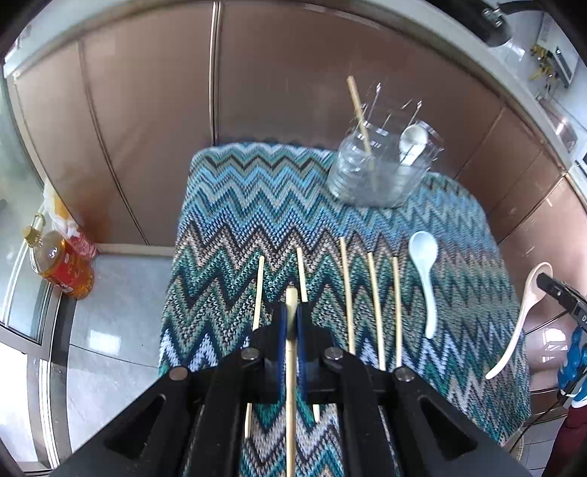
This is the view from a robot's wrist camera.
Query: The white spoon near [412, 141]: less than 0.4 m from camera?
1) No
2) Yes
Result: 2
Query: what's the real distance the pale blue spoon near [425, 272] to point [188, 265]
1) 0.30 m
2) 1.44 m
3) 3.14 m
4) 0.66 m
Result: 1
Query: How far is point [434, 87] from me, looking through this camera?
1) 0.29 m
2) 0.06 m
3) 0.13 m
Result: 1
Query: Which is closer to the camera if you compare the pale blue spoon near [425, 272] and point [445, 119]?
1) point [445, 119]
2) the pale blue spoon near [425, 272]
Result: 2
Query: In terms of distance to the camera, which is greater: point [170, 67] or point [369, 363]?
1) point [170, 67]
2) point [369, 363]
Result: 1
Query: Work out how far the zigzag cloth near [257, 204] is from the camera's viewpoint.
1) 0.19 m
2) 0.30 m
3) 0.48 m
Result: 2
